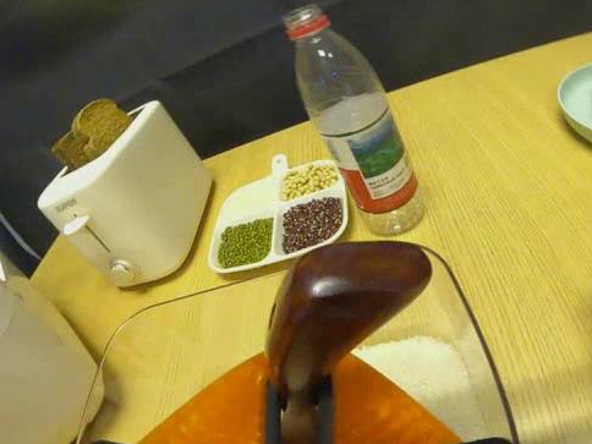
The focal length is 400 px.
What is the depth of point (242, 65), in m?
0.697
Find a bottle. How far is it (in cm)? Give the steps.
Pixel: (344, 100)
Edge pixels: (321, 135), (387, 102)
Size in the image = sqrt((387 - 321)**2 + (135 - 102)**2) = 74 px
Real size ~ 5.6 cm
Depth = focal length * real size / size in the image = 400 * 5.6 / 74 = 30.3 cm
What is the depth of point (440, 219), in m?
0.341
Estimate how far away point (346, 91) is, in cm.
27.3
